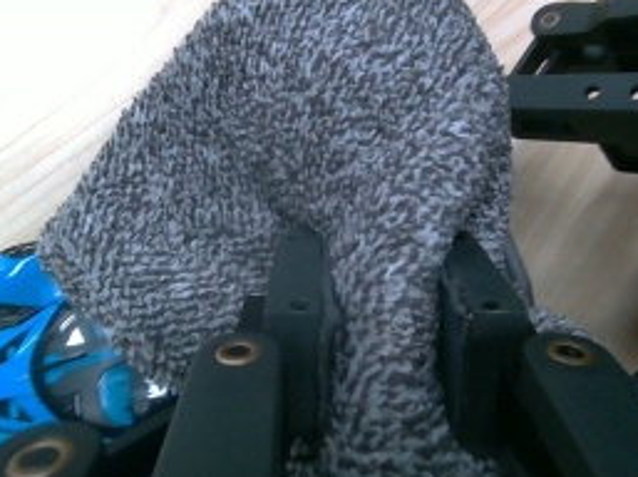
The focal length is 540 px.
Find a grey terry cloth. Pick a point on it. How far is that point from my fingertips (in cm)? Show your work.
Where the fingertips would meet: at (366, 269), depth ~ 11.4 cm
Grey terry cloth: at (319, 115), depth ~ 9.5 cm
Ahead = object depth - fingertip depth = 9.5 - 11.4 = -1.9 cm
Right of the fingertips ~ -1.0 cm
Down from the fingertips ~ -2.8 cm
Distance = sqrt(ahead**2 + right**2 + down**2) = sqrt((-1.9)**2 + (-1.0)**2 + (-2.8)**2) = 3.5 cm
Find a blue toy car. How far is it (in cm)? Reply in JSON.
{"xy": [26, 368], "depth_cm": 12.9}
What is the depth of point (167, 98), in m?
0.103
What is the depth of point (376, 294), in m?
0.081
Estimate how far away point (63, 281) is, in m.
0.111
